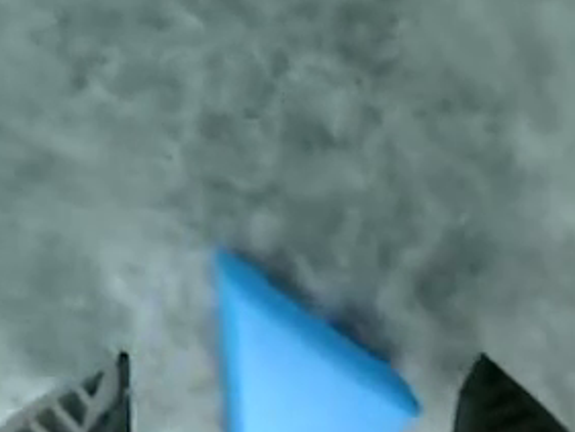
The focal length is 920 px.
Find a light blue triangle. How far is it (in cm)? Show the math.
Location: (297, 406)
Endpoints: (227, 408), (414, 397)
Size in pixels = √((414 - 227)² + (408 - 397)²) = 187 px
Physical size ≈ 2.4 cm
Depth = focal length × physical size / size in pixels = 920 × 2.4 / 187 = 11.8 cm
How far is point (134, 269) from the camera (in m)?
0.113
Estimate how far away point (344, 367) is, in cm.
11.5
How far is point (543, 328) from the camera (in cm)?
12.3
